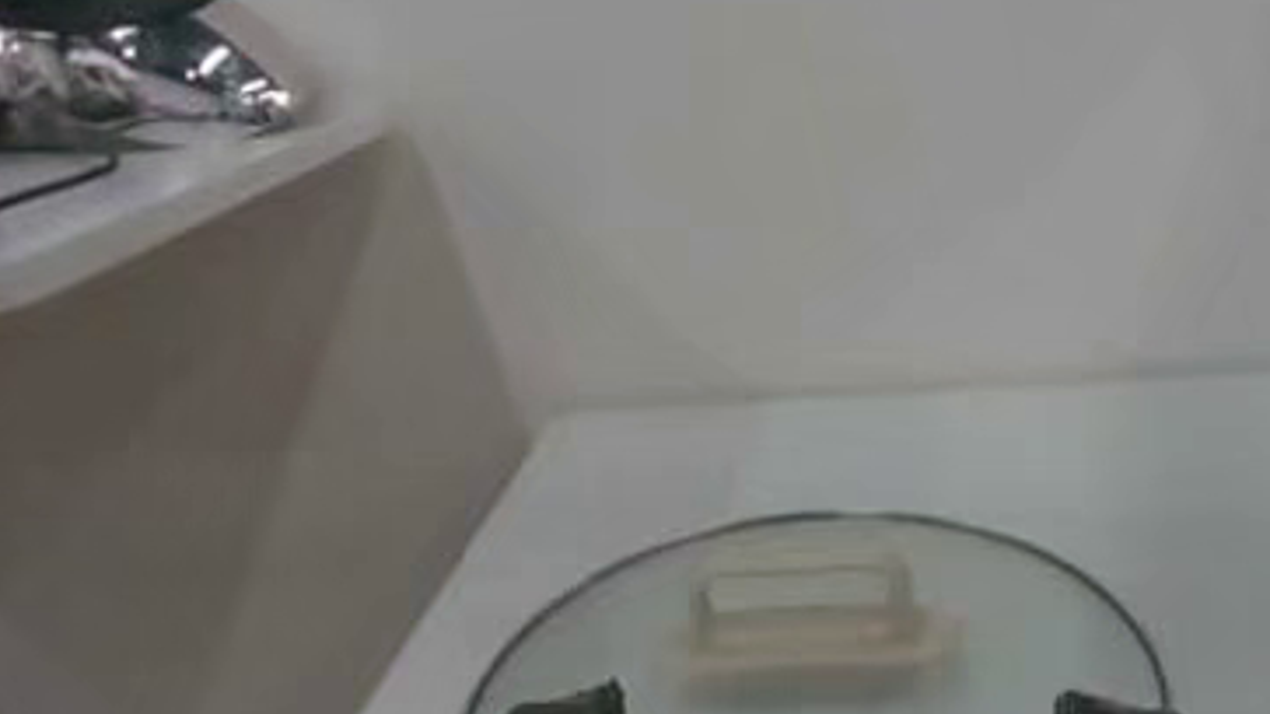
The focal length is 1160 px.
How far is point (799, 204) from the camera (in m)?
0.708
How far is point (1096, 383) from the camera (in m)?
0.705
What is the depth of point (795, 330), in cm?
74.3
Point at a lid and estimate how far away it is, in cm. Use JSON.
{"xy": [844, 659], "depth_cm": 44.4}
